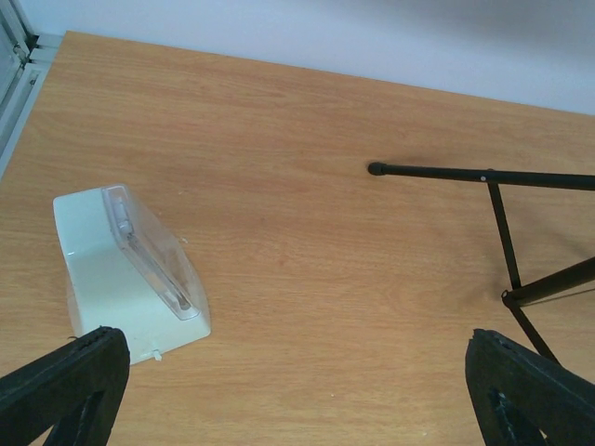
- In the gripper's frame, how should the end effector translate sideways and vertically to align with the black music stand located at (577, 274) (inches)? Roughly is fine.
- Right: 11 inches / down: 5 inches.
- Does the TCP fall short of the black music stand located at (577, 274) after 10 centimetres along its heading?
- Yes.
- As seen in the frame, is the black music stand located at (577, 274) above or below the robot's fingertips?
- Above.
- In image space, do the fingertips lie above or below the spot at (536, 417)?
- Above.
